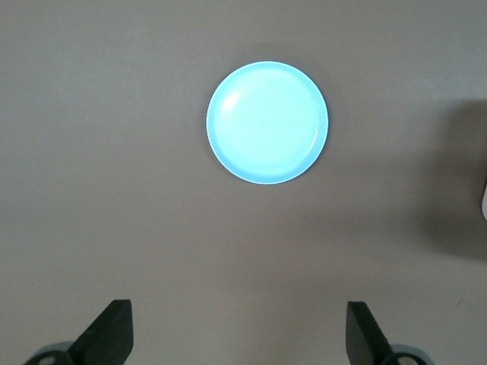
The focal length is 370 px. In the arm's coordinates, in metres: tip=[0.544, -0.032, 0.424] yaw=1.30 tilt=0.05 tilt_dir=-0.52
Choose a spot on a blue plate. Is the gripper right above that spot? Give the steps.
Blue plate: at (268, 114)
Spot straight below the gripper: (259, 185)
Offset right in the picture ≈ 0.017 m
Offset up in the picture ≈ 0.114 m
Picture right, in the arm's axes = (cos(yaw), sin(yaw)) = (cos(1.30), sin(1.30)) = (0.267, 0.964)
Picture up, in the arm's axes = (-sin(yaw), cos(yaw)) = (-0.964, 0.267)
Move = offset right × picture right + offset up × picture up = 0.017 × (0.267, 0.964) + 0.114 × (-0.964, 0.267) = (-0.105, 0.047) m
New position = tip + move = (0.544, -0.032) + (-0.105, 0.047) = (0.439, 0.015) m
Length of the move = √((-0.105)² + 0.047²) = 0.115 m
Lined up (within 0.02 m)? 0.115 ≥ 0.02, so no
